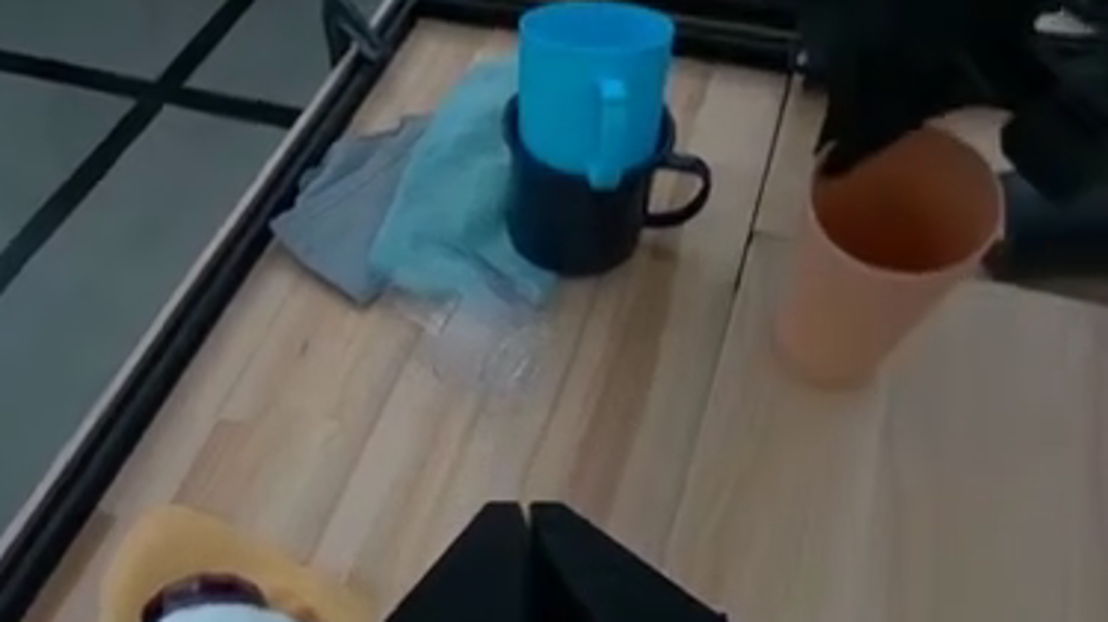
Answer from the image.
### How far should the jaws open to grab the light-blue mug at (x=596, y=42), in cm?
Roughly 7.9 centimetres

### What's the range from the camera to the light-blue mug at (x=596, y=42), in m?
Roughly 0.544 metres

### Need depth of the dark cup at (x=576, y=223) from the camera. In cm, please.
Roughly 57.6 centimetres

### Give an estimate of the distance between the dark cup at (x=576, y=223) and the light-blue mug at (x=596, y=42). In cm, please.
Roughly 10.3 centimetres

